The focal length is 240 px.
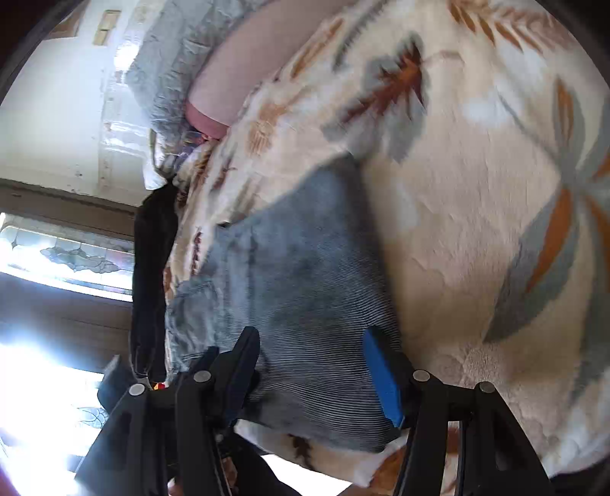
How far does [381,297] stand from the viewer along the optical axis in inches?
4.45

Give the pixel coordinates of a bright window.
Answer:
(57, 260)

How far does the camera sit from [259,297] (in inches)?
7.08

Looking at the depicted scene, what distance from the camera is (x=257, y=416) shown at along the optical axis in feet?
0.518

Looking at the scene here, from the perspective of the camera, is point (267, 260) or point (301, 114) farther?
point (301, 114)

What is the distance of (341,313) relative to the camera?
0.126 meters

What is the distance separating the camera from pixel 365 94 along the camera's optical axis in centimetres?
15.7

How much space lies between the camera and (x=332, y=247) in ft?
0.444

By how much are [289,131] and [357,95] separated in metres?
0.102

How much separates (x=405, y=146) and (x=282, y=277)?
0.396 ft

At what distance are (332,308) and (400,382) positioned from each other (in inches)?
2.52

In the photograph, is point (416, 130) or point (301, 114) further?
point (301, 114)

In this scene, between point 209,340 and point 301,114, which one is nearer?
point 301,114

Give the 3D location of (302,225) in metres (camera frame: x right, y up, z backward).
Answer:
(-0.004, 0.029, -0.157)

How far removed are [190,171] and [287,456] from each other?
2.527 ft

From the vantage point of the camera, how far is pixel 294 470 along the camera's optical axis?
0.472ft

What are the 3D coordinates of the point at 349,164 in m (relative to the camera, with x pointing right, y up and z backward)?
(0.028, 0.071, -0.148)

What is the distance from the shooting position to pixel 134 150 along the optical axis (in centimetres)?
113.9
